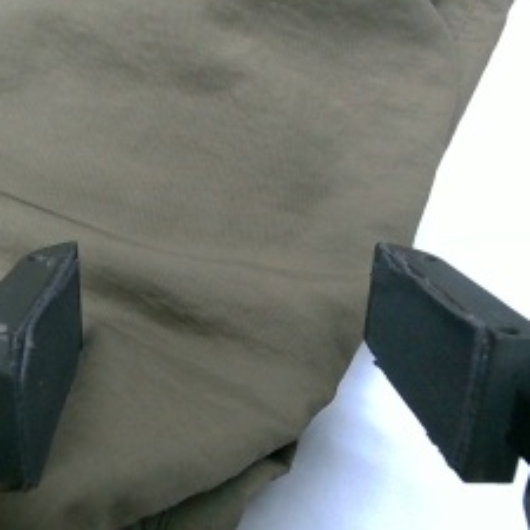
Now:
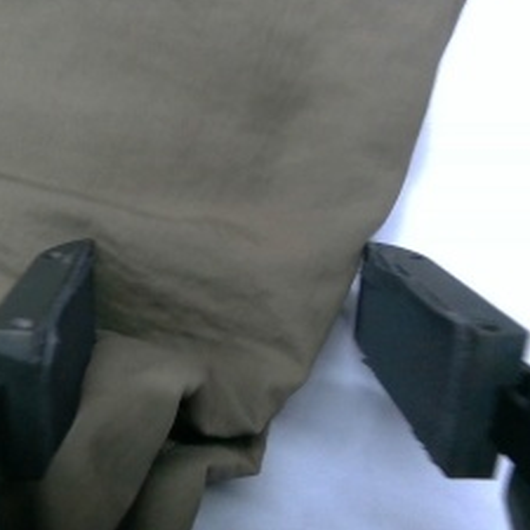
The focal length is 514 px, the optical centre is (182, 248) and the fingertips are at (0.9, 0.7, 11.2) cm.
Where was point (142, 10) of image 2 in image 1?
[207, 107]
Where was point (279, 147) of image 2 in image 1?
[306, 223]
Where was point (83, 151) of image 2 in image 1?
[149, 211]
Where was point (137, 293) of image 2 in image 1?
[187, 322]
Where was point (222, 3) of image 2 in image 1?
[272, 110]
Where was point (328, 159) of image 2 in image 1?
[347, 234]
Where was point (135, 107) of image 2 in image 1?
[194, 181]
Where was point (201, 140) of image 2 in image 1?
[245, 213]
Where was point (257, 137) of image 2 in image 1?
[290, 215]
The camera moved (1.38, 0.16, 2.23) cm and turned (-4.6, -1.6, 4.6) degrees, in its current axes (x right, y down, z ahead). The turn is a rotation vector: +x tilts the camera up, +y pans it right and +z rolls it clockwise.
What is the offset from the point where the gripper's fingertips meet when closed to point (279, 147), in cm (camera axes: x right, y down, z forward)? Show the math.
Same point in image 1: (306, 223)
Lens distortion: small
Without the rotation = (306, 223) rotated by (4.6, 1.6, -4.6) degrees = (318, 170)
Shift in x = 318 − 279 = 39 px
Pixels from centre = 318 − 182 = 136 px
Depth = (focal length × move right − pixels from centre × move ahead) / shift = (514 × 1.38 − 136 × 2.23) / 39 = (709.32 − 303.28) / 39 = 406.04 / 39 = 10.4 cm
Right of the camera = (x − centre x) × depth / focal length = (279 − 182) × 10.4 / 514 = 2.0 cm
Down from the camera = (y − centre y) × depth / focal length = (147 − 248) × 10.4 / 514 = -2.0 cm
Offset = (right, down, depth) − fingertips = (2.0, -2.0, 10.4) − (0.9, 0.7, 11.2) = (1.1, -2.7, -0.8) cm
Would closing now pinch that exact spot? no
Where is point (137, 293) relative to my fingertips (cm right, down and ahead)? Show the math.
Same point in image 1: (187, 322)
Lens distortion: small
Without the rotation = (187, 322) rotated by (4.6, 1.6, -4.6) degrees = (205, 279)
Shift in x = 205 − 137 = 68 px
Pixels from centre = 205 − 182 = 23 px
Depth = (focal length × move right − pixels from centre × move ahead) / shift = (514 × 1.38 − 23 × 2.23) / 68 = (709.32 − 51.29) / 68 = 658.03 / 68 = 9.7 cm
Right of the camera = (x − centre x) × depth / focal length = (137 − 182) × 9.7 / 514 = -0.8 cm
Down from the camera = (y − centre y) × depth / focal length = (293 − 248) × 9.7 / 514 = 0.8 cm
Offset = (right, down, depth) − fingertips = (-0.8, 0.8, 9.7) − (0.9, 0.7, 11.2) = (-1.7, 0.1, -1.5) cm
Would closing now pinch that exact spot? yes
